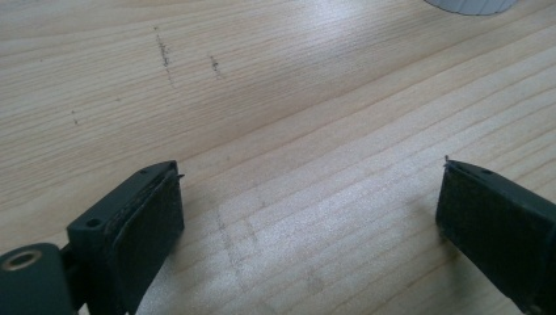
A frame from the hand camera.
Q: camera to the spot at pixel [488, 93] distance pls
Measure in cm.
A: 12.4
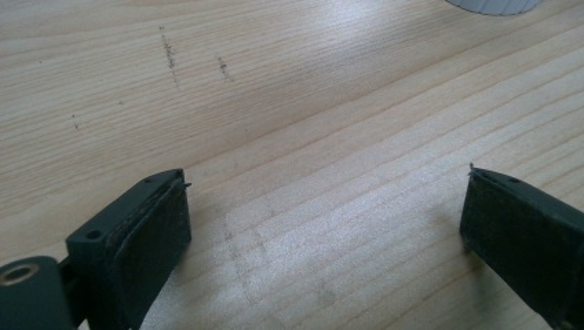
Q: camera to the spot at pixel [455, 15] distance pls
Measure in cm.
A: 14.7
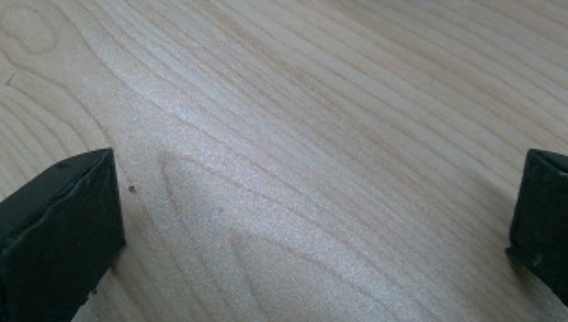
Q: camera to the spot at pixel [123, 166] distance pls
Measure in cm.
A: 10.4
